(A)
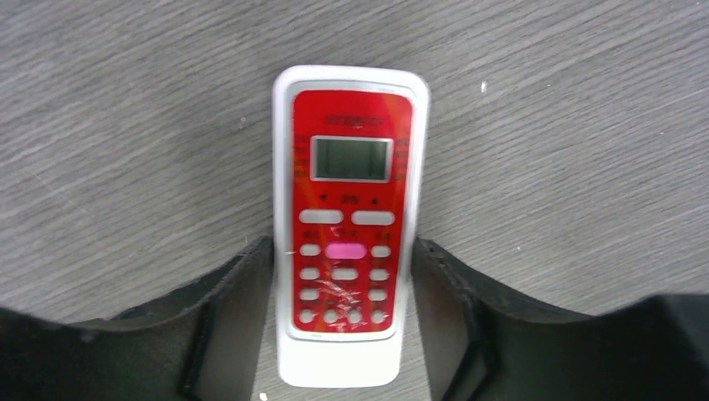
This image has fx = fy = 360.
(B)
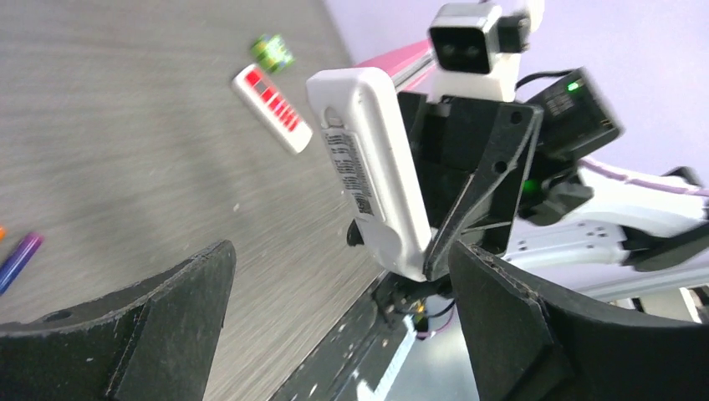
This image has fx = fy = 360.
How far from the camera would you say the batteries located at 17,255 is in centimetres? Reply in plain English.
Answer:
Its depth is about 23.9 centimeters.
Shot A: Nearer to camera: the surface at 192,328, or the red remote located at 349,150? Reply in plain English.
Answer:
The surface at 192,328, by the look of it.
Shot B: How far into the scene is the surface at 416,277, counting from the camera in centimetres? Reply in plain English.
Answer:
21.1 centimeters from the camera.
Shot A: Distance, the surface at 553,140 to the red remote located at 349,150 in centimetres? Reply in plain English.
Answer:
The distance is about 8.9 centimeters.
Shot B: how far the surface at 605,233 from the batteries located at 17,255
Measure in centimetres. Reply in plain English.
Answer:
Straight line: 62.0 centimeters.
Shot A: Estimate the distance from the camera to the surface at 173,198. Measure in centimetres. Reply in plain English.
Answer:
About 14.4 centimeters from the camera.
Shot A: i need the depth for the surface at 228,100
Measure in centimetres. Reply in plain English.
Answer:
It's 13.4 centimeters away.
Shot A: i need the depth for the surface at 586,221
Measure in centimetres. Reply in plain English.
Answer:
Its depth is about 16.0 centimeters.
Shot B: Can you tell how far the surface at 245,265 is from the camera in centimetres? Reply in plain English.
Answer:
Estimated at 39.5 centimeters.
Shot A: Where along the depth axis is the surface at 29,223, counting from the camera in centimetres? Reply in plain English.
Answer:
Looks like 14.3 centimeters.
